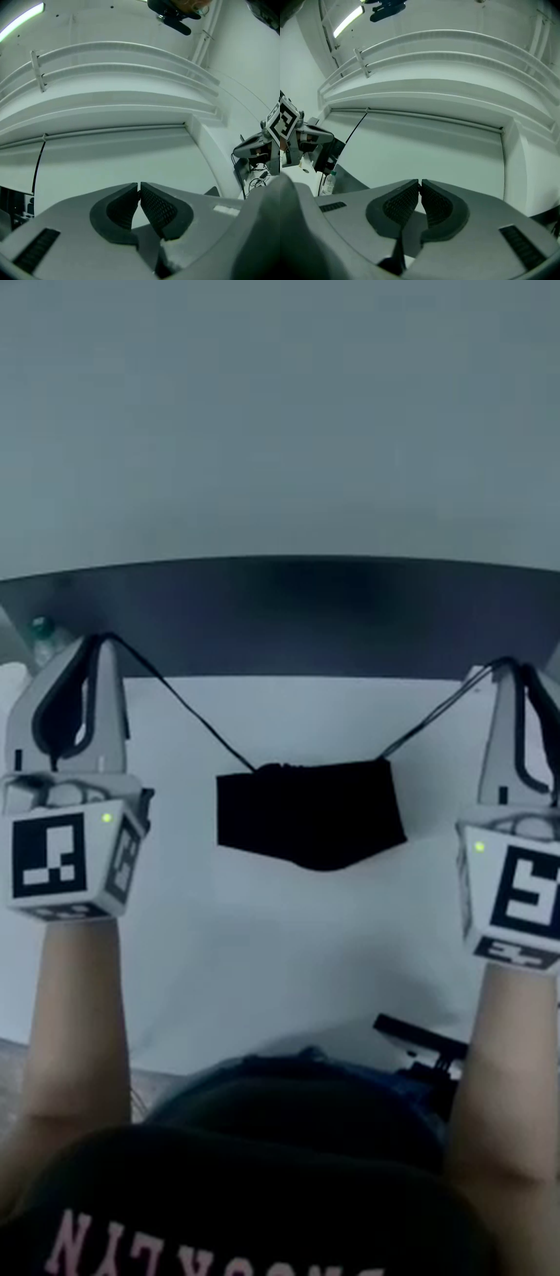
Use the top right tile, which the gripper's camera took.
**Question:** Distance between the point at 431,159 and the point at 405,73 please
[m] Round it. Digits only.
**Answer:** 1.11

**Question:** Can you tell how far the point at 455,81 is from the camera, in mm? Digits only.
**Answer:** 661

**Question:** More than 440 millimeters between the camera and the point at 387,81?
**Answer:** Yep.

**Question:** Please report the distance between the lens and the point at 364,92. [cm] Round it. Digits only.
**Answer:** 110

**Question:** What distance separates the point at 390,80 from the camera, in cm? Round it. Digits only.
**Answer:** 87

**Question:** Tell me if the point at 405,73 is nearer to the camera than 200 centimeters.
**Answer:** Yep.

